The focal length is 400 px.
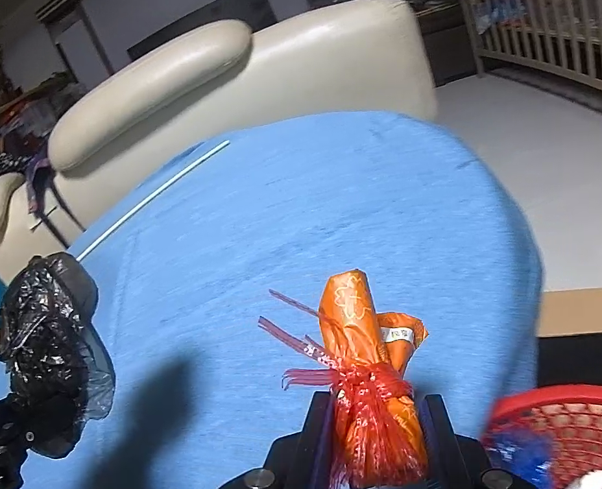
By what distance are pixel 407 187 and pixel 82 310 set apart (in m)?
0.310

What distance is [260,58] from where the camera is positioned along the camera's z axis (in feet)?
2.581

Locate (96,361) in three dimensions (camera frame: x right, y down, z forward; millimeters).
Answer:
(-115, 59, 193)

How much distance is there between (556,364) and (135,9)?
4.932 metres

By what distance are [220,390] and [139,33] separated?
15.606ft

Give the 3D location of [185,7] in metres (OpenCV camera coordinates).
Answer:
(-1.412, -2.694, 3.830)

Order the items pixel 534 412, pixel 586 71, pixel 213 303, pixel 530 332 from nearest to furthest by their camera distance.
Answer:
pixel 534 412 → pixel 530 332 → pixel 213 303 → pixel 586 71

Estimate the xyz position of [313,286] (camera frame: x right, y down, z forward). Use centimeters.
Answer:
(1.0, 3.4, 32.3)

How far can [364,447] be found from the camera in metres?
0.094

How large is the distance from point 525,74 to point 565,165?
1.108 meters

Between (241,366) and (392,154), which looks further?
(392,154)

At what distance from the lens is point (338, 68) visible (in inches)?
31.71

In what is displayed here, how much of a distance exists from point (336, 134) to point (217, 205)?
0.662 feet

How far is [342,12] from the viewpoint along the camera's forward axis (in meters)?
0.773

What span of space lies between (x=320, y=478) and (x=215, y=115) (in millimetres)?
844

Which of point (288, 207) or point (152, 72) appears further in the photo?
point (152, 72)

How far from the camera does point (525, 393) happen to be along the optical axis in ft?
0.715

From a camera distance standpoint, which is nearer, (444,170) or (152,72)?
(444,170)

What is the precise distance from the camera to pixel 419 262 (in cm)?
29.4

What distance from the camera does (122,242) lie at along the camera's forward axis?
62.6 centimetres

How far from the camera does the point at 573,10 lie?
124.7 cm

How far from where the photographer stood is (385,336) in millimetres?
131

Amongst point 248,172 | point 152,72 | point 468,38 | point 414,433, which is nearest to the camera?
point 414,433
